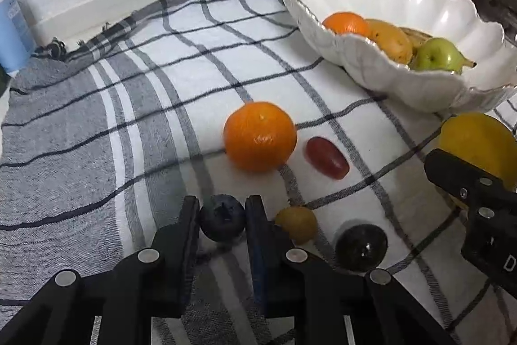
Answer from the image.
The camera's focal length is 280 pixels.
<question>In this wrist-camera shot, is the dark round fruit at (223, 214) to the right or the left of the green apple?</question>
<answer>left</answer>
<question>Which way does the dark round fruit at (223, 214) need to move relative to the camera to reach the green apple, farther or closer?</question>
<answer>farther</answer>
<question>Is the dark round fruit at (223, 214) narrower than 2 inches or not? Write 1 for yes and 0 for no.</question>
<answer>1</answer>
